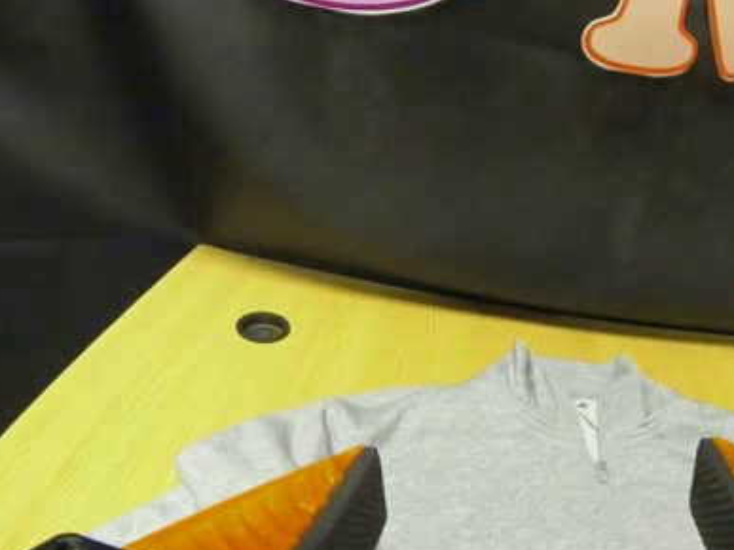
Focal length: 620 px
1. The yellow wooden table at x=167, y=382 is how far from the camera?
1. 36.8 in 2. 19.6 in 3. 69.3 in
2
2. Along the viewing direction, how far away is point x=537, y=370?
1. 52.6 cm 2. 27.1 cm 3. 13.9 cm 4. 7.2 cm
1
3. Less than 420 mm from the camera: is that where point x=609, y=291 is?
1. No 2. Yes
1
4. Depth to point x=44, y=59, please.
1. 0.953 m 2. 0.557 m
2
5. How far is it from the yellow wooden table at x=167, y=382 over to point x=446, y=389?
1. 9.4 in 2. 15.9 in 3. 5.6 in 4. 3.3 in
1
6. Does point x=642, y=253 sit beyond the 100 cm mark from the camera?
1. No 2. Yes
1
